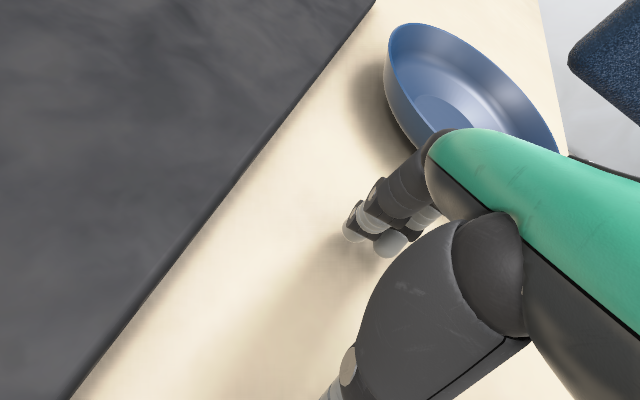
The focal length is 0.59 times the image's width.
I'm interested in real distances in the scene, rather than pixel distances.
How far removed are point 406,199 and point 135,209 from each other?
13.4cm

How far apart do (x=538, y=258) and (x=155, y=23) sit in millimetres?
284

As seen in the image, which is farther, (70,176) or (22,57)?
(22,57)

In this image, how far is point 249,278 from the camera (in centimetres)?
22.3

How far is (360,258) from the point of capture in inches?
10.65

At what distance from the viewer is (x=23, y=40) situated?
0.215 metres

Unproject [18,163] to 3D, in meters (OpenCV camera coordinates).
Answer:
(-0.140, -0.017, 0.179)

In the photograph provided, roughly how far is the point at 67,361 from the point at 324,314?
0.431 feet

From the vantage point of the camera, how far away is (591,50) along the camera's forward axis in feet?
2.670

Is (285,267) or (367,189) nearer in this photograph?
(285,267)

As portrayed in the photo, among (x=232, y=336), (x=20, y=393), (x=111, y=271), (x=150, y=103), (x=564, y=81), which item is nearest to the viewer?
(x=20, y=393)

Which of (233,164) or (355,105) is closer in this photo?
(233,164)

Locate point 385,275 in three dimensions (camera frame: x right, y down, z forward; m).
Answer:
(0.019, 0.022, 0.112)

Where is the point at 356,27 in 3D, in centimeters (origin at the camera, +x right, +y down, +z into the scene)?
(4.3, -20.2, 45.2)

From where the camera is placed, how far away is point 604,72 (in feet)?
2.705

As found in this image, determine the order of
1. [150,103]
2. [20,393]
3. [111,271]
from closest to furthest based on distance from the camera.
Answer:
[20,393] → [111,271] → [150,103]

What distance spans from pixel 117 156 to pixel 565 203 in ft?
0.665

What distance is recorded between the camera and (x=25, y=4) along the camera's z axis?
0.228 metres

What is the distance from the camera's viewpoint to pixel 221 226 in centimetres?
23.2

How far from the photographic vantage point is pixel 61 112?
0.665ft

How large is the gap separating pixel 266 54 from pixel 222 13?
4.9 centimetres

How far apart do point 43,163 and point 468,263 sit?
0.194m

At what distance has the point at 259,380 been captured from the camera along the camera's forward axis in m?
0.197
